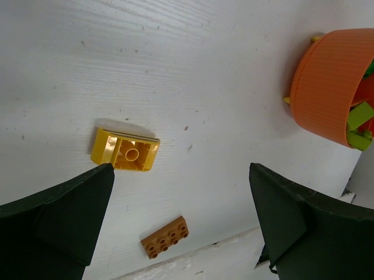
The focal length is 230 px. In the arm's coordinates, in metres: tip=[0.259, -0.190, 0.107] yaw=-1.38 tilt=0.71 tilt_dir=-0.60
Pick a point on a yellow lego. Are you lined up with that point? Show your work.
Yellow lego: pixel (125, 149)
Spot straight below the gripper: (130, 126)
Error right in the image ≈ -0.013 m
Error up in the image ≈ -0.015 m
Image right, in the arm's axes = (cos(yaw), sin(yaw)) = (cos(-1.38), sin(-1.38)) = (0.190, -0.982)
Image up, in the arm's axes = (-sin(yaw), cos(yaw)) = (0.982, 0.190)
Move = error right · image right + error up · image up = -0.013 · (0.190, -0.982) + (-0.015) · (0.982, 0.190) = (-0.017, 0.010) m
Goal = tip + move = (0.259, -0.190) + (-0.017, 0.010) = (0.242, -0.180) m
Distance to move = √((-0.017)² + 0.010²) = 0.01972 m
Lined up (within 0.02 m)? 0.01972 < 0.02, so yes
